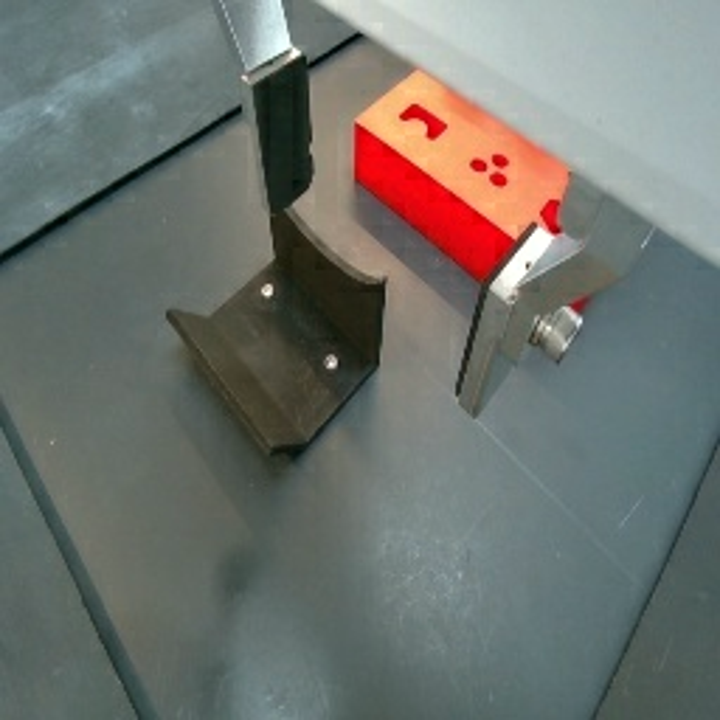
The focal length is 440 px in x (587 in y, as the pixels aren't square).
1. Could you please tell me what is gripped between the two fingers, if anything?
Nothing is gripped
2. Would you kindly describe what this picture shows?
Two gripper fingers are seen above a grey surface with a black curved bracket and a red block that has cut-out shapes in its lighter top.
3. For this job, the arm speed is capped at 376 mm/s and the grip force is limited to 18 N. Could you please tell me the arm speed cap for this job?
The arm speed is capped at 376 mm/s.
4. Which one's nearer, the board at (459, 170) or the point at (440, 592)? Format: JSON
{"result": "point at (440, 592)"}
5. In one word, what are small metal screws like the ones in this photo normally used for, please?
Fastening
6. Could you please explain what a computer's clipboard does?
It temporarily stores copied or cut content so that it can be pasted elsewhere.
